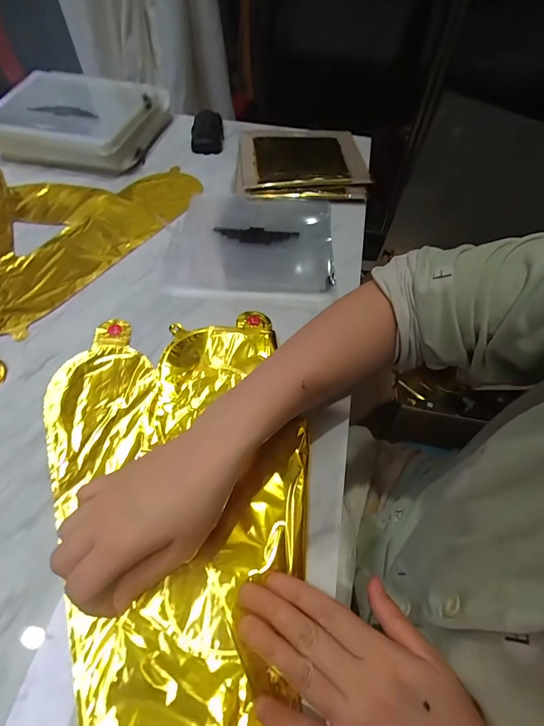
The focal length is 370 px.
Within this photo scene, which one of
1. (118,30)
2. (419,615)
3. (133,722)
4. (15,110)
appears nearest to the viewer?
(133,722)

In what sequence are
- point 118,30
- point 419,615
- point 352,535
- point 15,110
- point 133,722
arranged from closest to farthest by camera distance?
point 133,722, point 419,615, point 352,535, point 15,110, point 118,30

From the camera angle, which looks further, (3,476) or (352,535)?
(352,535)

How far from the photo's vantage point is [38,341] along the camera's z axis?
1.289 ft

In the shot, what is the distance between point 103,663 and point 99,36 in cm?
101.9

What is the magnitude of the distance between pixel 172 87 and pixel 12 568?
3.097 ft

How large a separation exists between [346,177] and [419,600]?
529mm

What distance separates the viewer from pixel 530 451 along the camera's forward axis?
24.6 cm

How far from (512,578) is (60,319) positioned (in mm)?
461

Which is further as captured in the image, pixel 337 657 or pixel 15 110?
pixel 15 110

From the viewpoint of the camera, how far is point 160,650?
252 mm

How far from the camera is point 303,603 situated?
0.843 feet

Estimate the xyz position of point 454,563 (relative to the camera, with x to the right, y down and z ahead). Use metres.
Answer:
(0.136, 0.149, 0.273)

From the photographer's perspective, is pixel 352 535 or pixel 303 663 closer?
pixel 303 663

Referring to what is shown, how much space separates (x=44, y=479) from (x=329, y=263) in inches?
14.94

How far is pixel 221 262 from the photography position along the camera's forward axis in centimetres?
46.9

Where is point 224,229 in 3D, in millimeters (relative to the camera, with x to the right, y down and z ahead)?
(-65, -182, 500)

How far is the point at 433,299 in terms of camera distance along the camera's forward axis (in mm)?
298

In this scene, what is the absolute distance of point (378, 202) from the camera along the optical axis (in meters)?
1.109

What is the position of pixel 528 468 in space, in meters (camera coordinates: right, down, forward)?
(0.167, 0.069, 0.239)

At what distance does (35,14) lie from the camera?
0.714m

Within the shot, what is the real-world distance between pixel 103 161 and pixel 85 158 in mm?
26

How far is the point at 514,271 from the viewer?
0.258 m
